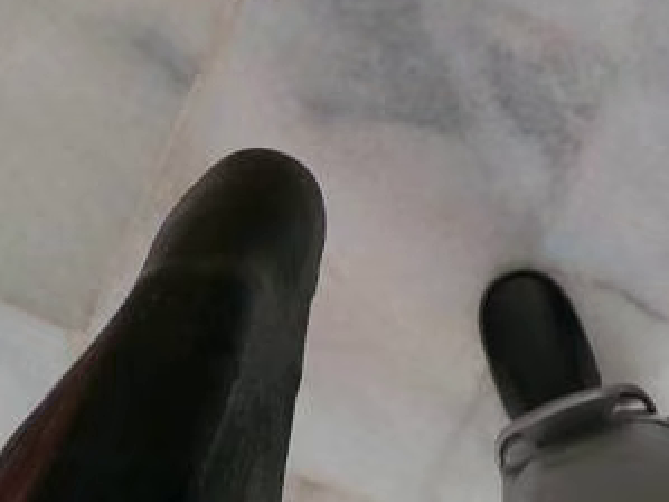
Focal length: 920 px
the surface at column 417, row 173 camera distance - 64.4 cm
the floor @ column 412, row 70 camera depth - 63.9 cm
the surface at column 330, row 413 depth (from camera) - 66.8 cm
